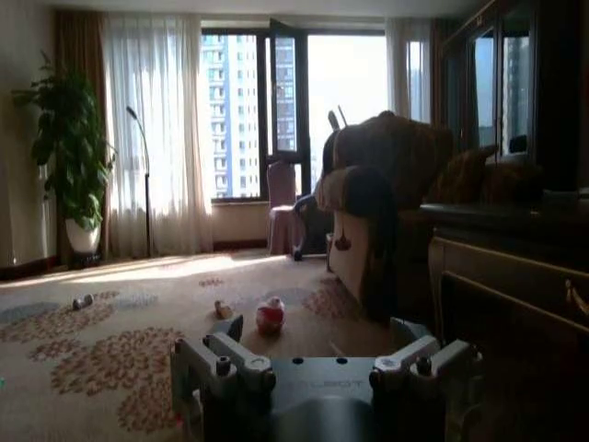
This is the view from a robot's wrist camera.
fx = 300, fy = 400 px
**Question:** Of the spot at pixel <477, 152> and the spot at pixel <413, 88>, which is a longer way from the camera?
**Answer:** The spot at pixel <413, 88>.

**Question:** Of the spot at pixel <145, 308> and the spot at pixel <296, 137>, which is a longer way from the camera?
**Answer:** The spot at pixel <296, 137>.

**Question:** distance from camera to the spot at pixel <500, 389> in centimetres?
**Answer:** 104 cm.

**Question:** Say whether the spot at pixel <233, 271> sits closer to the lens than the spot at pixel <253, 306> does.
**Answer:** No.

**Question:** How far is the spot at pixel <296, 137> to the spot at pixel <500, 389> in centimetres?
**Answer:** 355 cm.

